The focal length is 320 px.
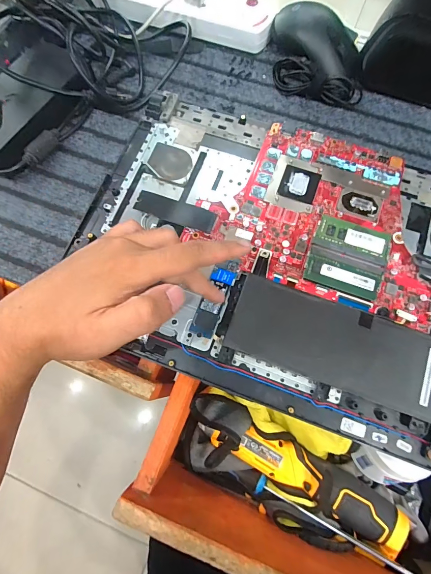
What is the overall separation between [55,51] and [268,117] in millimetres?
265

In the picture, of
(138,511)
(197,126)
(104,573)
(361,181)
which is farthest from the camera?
(104,573)

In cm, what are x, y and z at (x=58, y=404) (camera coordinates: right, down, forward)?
(-50.9, 38.4, 101.9)

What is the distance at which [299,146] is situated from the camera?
34.6cm

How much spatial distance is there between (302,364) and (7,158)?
0.364m

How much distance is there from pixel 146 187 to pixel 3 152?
5.98 inches

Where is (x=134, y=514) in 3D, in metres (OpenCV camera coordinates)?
(-0.070, 0.196, 0.269)

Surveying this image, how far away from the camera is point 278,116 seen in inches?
15.10

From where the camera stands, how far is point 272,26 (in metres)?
0.387

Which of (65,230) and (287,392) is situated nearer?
(287,392)

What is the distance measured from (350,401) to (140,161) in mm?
321

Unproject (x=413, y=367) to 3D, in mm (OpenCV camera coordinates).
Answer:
(171, 69, 273)

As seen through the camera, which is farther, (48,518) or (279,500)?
(48,518)

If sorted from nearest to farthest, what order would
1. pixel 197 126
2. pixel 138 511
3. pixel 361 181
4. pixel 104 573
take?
1. pixel 138 511
2. pixel 361 181
3. pixel 197 126
4. pixel 104 573

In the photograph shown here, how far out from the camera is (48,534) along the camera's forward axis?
919 millimetres

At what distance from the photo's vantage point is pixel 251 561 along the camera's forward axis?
262mm

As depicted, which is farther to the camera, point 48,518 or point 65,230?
point 48,518

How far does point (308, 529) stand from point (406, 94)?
1.663 ft

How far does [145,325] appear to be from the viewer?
171mm

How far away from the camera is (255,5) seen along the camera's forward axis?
0.395 metres

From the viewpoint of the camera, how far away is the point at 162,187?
339mm

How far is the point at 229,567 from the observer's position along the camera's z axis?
0.259 m

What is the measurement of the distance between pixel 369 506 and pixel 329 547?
62mm
